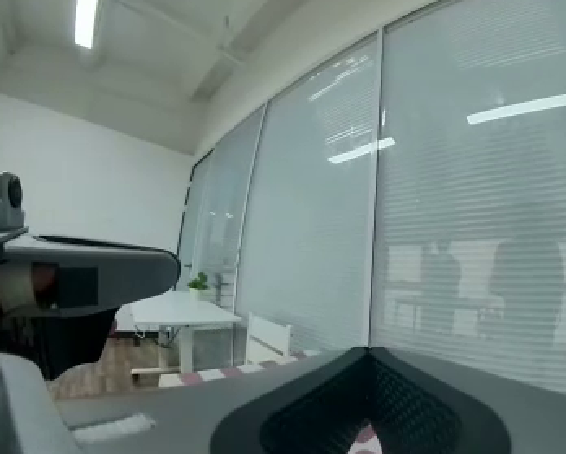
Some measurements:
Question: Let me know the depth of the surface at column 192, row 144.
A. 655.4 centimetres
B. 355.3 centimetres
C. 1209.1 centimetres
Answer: B

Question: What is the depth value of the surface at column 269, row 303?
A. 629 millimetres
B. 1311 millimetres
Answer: B

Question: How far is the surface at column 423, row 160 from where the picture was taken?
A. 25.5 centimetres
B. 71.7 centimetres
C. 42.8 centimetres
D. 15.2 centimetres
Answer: B

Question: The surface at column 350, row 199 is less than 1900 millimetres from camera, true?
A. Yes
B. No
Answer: A

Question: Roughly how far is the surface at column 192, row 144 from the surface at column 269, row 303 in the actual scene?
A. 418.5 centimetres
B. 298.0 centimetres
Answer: B

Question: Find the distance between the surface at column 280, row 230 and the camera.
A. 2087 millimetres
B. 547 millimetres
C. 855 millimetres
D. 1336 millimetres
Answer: D

